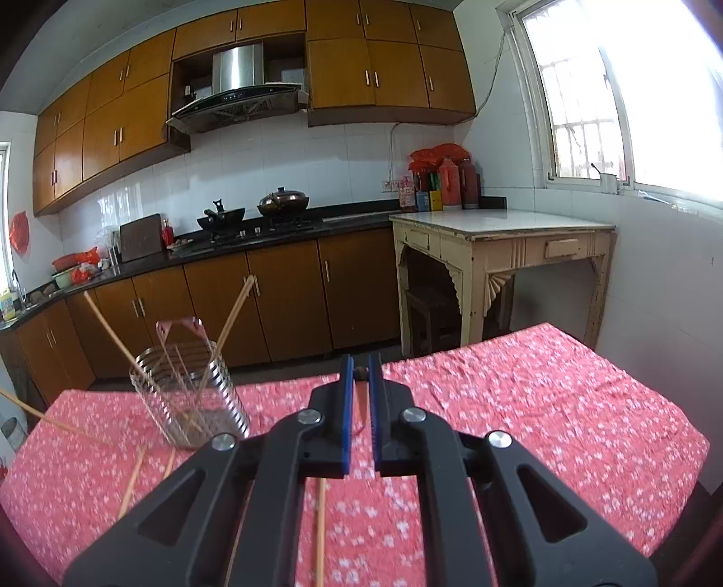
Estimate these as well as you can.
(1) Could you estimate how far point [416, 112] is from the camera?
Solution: Roughly 1552 mm.
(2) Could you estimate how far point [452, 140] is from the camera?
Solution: Roughly 1908 mm.
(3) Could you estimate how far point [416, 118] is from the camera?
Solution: Roughly 1682 mm.
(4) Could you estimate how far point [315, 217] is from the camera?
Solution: Roughly 1893 mm.
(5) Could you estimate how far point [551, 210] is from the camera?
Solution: Roughly 1167 mm.
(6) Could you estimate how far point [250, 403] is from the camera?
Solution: Roughly 401 mm.
